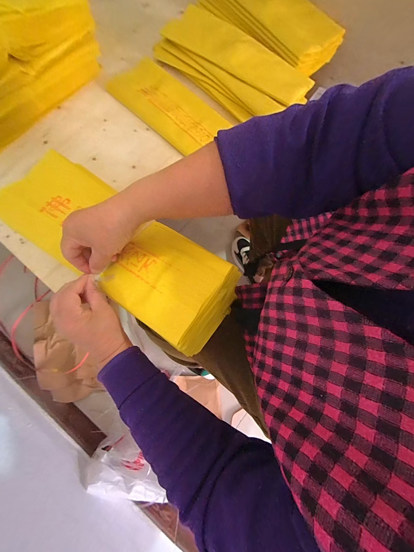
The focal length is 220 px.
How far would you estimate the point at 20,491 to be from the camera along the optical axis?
15.75 inches

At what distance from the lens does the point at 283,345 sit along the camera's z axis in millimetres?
209

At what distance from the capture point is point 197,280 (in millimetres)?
283

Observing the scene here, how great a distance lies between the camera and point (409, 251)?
170mm

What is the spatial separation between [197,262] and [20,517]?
0.566 metres

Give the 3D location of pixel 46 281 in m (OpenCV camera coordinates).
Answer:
(-0.305, 0.013, 0.417)

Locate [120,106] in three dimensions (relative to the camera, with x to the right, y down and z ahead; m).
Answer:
(-0.208, -0.400, 0.560)

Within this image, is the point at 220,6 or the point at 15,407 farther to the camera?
the point at 220,6

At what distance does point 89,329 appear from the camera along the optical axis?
266 millimetres

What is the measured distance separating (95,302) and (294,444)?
0.264 m

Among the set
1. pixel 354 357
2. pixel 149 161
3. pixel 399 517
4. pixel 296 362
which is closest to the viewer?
pixel 399 517

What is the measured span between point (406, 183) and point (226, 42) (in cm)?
60.4

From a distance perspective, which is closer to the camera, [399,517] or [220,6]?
[399,517]

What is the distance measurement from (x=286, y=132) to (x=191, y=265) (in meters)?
0.171

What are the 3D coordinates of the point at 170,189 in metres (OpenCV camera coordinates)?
(-0.040, -0.091, 0.248)

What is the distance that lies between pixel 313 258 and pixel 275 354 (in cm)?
10.1

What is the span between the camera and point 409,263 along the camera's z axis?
16.5 cm

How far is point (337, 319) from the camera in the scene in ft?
0.556

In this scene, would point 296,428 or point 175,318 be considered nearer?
point 296,428

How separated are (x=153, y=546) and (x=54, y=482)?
270 millimetres

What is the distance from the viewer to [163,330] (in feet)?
0.831

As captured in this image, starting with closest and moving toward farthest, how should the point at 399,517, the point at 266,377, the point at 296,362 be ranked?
the point at 399,517
the point at 296,362
the point at 266,377

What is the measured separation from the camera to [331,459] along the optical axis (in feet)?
0.435
